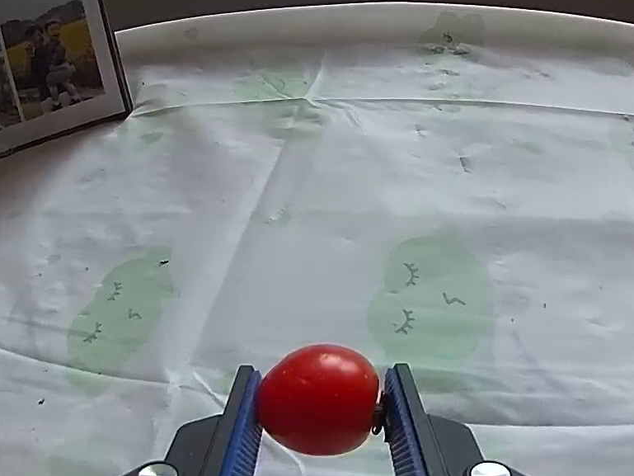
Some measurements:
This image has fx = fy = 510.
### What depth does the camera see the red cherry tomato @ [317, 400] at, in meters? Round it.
0.11 meters

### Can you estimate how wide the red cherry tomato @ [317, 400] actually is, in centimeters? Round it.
3 centimeters

